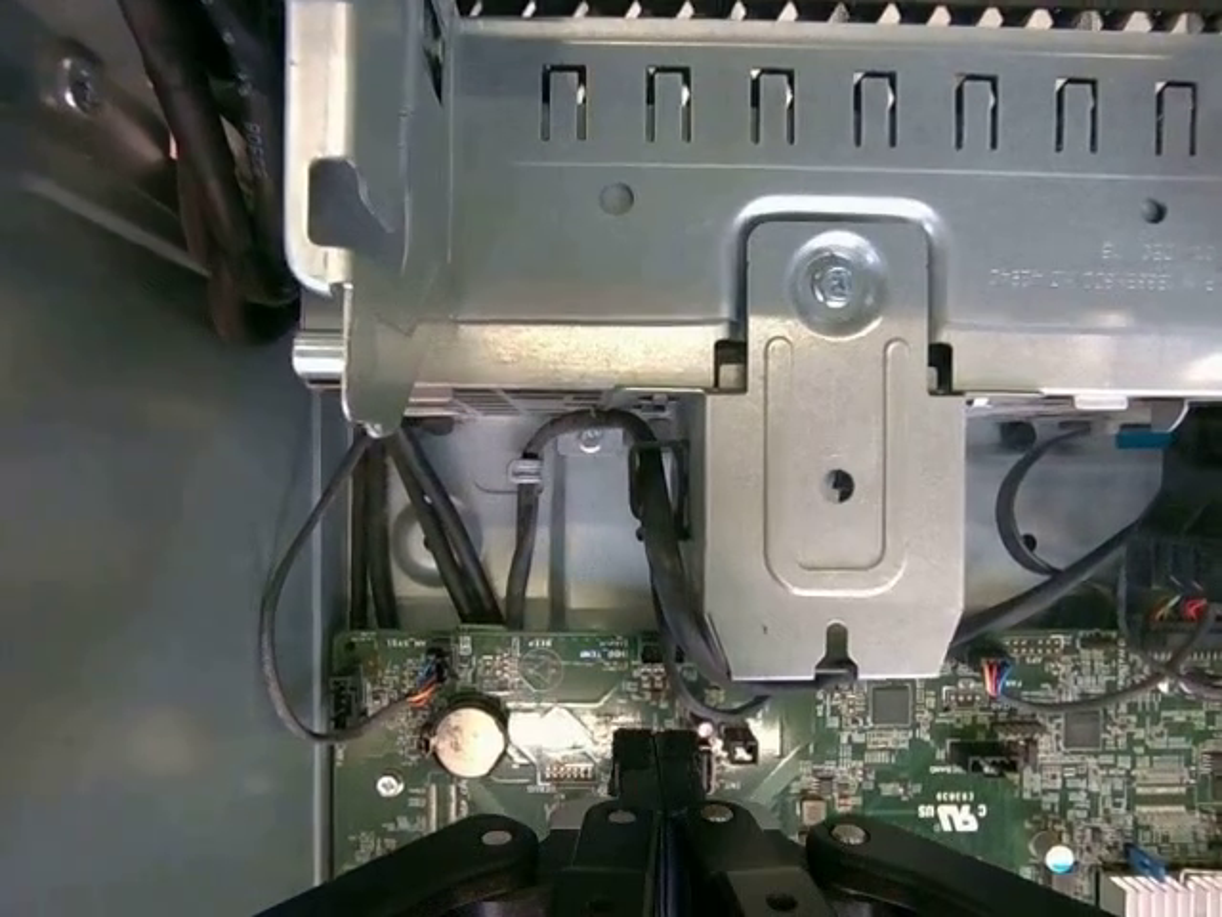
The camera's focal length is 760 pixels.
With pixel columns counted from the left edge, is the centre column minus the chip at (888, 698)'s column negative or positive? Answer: negative
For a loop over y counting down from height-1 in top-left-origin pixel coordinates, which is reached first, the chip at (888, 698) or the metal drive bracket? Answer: the chip
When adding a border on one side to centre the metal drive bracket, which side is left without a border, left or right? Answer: left
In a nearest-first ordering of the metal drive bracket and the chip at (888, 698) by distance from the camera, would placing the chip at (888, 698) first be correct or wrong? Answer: wrong
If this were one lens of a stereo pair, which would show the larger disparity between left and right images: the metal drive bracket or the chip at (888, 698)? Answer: the metal drive bracket
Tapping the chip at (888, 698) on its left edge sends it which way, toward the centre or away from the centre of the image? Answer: away from the centre
